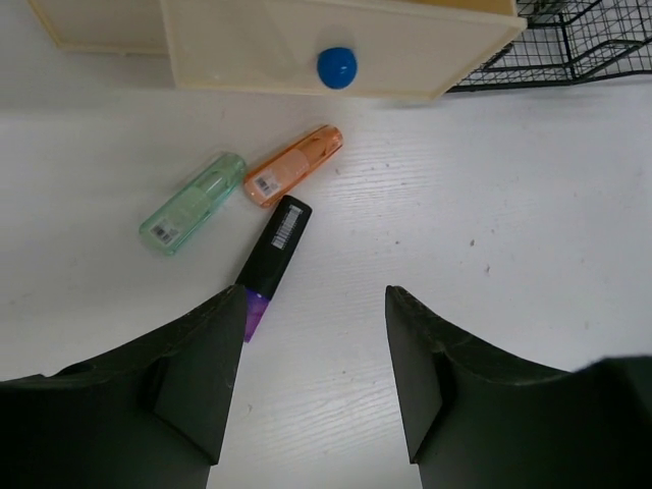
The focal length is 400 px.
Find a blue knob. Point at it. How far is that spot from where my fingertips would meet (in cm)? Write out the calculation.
Where the fingertips would meet: pixel (313, 293), depth ~ 14.9 cm
Blue knob: pixel (336, 61), depth ~ 17.8 cm
Ahead = object depth - fingertip depth = 17.8 - 14.9 = 2.9 cm
Right of the fingertips ~ 0.9 cm
Down from the fingertips ~ -10.1 cm
Straight-line distance = sqrt(ahead**2 + right**2 + down**2) = sqrt(2.9**2 + 0.9**2 + (-10.1)**2) = 10.5 cm
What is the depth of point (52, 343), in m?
0.240
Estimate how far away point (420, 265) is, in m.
0.320
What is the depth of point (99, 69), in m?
0.263
